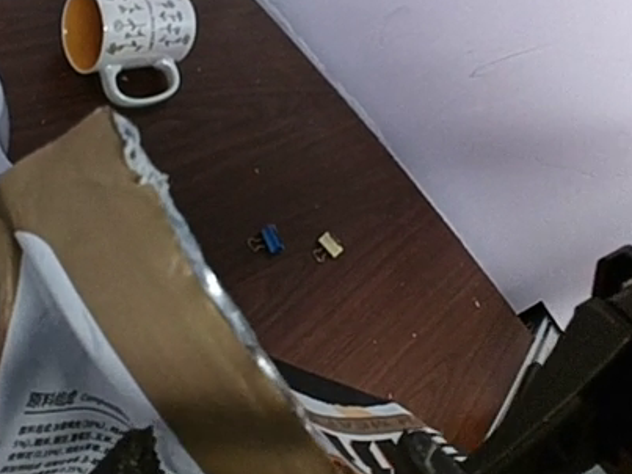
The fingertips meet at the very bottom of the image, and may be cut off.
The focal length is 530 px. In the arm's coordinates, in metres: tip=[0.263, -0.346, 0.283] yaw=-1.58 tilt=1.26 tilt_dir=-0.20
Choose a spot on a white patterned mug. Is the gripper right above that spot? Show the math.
White patterned mug: at (113, 27)
Going straight down, the gripper lands at: (272, 461)
Offset right in the picture ≈ -0.072 m
Offset up in the picture ≈ 0.400 m
Picture right, in the arm's axes = (cos(yaw), sin(yaw)) = (cos(-1.58), sin(-1.58)) = (-0.009, -1.000)
Picture up, in the arm's axes = (-sin(yaw), cos(yaw)) = (1.000, -0.009)
Move = offset right · picture right + offset up · picture up = -0.072 · (-0.009, -1.000) + 0.400 · (1.000, -0.009) = (0.401, 0.068) m
Goal = tip + move = (0.263, -0.346) + (0.401, 0.068) = (0.664, -0.278) m
Distance to move = √(0.401² + 0.068²) = 0.407 m
Lined up (within 0.02 m)? 0.407 ≥ 0.02, so no
